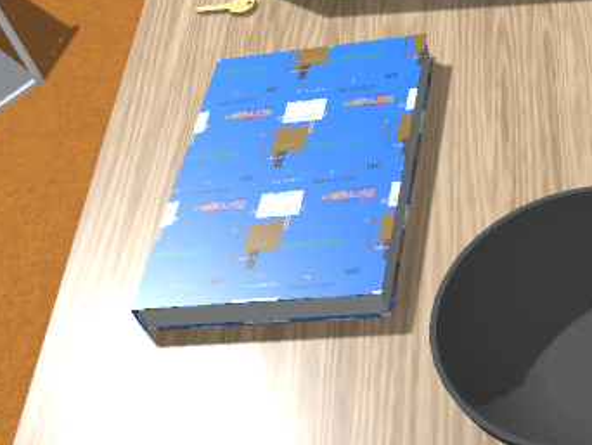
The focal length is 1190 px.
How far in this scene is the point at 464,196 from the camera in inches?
25.19

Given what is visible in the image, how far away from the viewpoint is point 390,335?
0.590m

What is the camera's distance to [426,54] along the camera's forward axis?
0.718 m

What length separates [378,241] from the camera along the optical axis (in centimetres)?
61.0

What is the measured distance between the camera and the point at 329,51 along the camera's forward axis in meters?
0.735

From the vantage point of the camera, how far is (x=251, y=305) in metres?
0.616

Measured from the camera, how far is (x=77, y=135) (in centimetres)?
203.2

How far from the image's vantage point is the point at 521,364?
1.791ft
